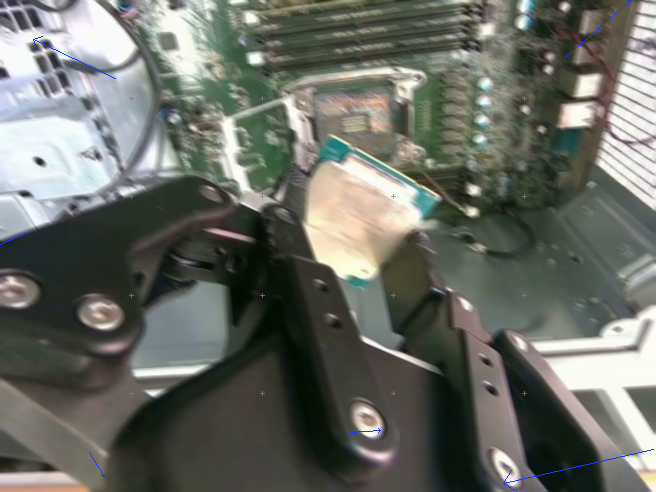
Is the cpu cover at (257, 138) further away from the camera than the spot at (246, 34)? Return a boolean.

true

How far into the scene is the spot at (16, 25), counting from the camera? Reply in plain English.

25.3 cm.

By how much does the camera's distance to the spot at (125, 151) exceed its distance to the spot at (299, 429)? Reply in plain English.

27.1 cm, approximately.

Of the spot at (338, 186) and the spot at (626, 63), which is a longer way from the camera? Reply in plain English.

The spot at (626, 63) is the more distant one.

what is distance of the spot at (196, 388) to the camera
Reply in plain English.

6.1 cm.

